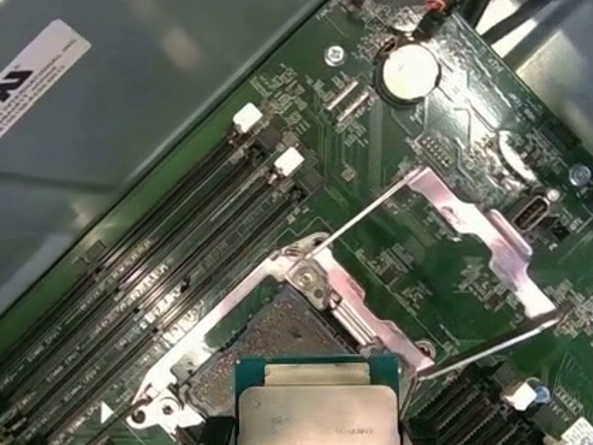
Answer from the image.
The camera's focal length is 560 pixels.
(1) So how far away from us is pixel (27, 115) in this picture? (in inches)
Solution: 4.2 in
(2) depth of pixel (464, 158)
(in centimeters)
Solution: 20.9 cm
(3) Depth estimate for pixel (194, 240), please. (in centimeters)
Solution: 20.7 cm
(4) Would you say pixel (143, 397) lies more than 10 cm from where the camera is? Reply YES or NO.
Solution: YES
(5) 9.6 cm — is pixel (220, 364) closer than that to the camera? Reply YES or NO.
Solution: NO
